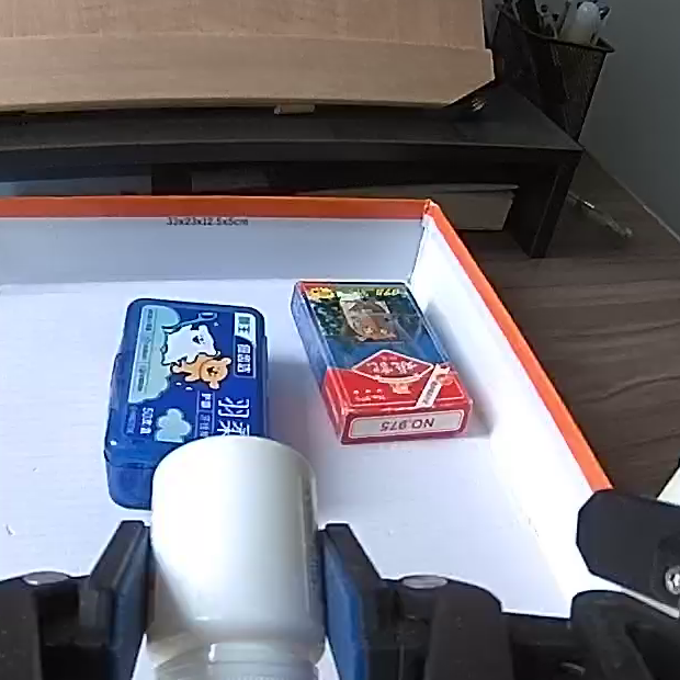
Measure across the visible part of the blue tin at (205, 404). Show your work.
Real size: about 5.8 cm
Edge pixels: (109, 404), (264, 404)
Apparent size = 264 - 109 = 155 px
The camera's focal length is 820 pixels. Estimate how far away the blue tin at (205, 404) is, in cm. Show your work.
Distance = focal length * real size / apparent size = 820 * 5.8 / 155 = 30.7 cm
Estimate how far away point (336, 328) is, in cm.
36.8
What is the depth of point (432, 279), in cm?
41.2
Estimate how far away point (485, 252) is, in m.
0.474
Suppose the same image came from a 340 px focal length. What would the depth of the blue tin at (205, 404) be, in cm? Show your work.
Distance = focal length * real size / apparent size = 340 * 5.8 / 155 = 12.7 cm
